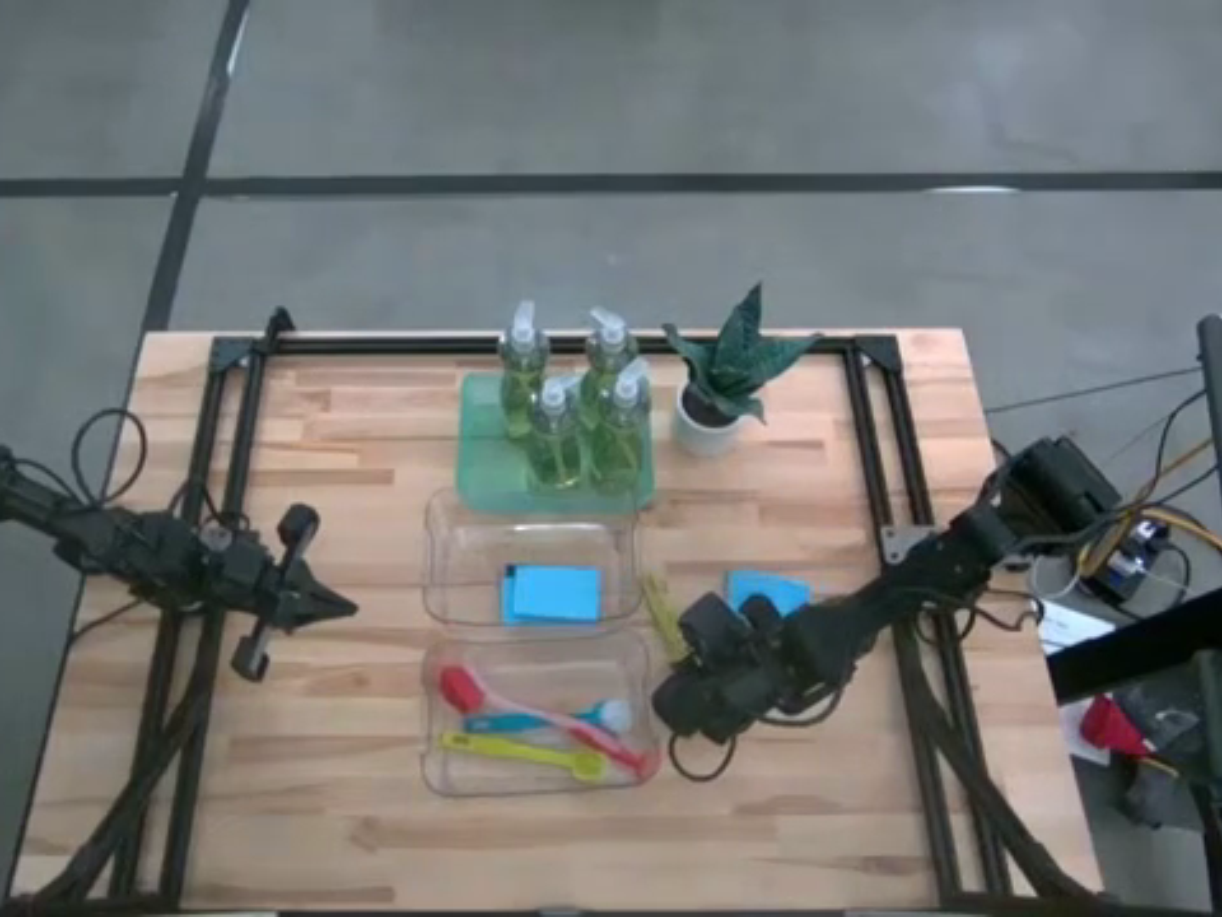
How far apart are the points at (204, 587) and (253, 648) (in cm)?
9.0
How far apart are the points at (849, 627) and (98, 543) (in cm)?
75.7
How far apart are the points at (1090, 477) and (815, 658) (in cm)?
27.3
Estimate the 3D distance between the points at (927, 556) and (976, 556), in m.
0.038
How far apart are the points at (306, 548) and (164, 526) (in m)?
0.169
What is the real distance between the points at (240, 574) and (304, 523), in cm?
10.0
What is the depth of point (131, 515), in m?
0.868
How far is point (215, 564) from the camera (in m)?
0.847
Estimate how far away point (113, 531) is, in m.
0.860
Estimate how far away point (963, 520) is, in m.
0.667
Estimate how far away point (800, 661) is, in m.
0.759
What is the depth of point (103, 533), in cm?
85.9
